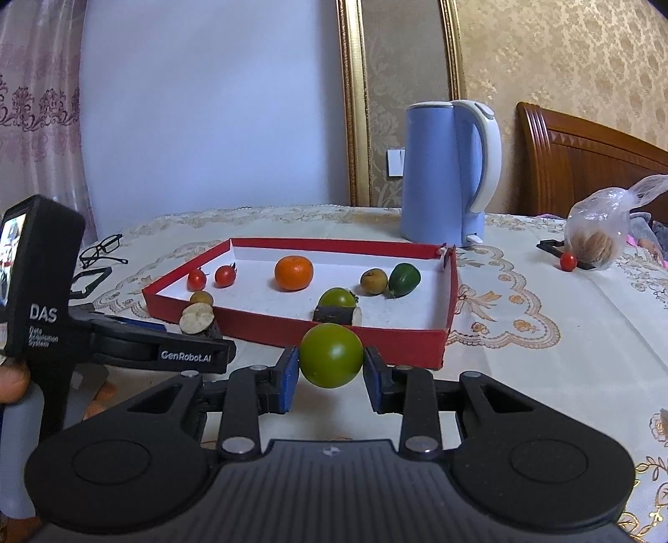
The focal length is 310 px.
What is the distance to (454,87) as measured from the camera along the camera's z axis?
0.832 metres

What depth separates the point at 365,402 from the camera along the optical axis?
0.197m

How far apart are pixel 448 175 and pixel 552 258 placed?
0.217 metres

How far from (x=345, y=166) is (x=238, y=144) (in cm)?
40.8

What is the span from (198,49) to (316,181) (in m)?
0.738

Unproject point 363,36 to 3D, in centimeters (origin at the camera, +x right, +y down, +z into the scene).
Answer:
(11.0, -80.2, 80.1)

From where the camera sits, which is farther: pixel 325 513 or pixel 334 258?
pixel 334 258

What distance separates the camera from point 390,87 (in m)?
0.869

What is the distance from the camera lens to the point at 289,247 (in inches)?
17.04

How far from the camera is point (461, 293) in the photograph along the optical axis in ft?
1.067

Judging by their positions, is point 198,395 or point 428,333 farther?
point 428,333

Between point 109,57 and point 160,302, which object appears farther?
point 109,57

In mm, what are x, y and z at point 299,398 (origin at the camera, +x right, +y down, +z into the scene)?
(-22, 82, 204)

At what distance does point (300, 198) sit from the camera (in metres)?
1.118

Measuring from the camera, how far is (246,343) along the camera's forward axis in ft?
0.881

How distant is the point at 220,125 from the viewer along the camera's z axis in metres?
1.020

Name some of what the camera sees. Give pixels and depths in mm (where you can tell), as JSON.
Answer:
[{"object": "round green fruit", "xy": [331, 350], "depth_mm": 133}, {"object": "red tray", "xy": [376, 336], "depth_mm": 219}, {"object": "plastic bag", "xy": [601, 234]}, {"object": "loose cherry tomato", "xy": [568, 262], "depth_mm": 350}]

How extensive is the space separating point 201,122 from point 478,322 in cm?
116.9
